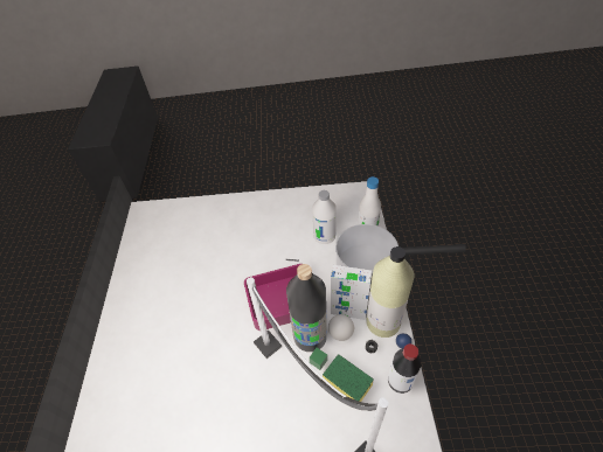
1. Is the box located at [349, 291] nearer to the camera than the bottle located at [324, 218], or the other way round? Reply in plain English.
In the depth comparison of the bottle located at [324, 218] and the box located at [349, 291], the closer one is the box.
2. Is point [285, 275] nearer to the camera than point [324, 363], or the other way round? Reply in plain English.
In the depth comparison of point [324, 363] and point [285, 275], the closer one is point [324, 363].
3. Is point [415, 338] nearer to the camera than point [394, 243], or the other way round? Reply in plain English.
In the depth comparison of point [394, 243] and point [415, 338], the closer one is point [394, 243].
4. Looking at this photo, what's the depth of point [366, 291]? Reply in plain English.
The photo places point [366, 291] at a depth of 39.9 in.
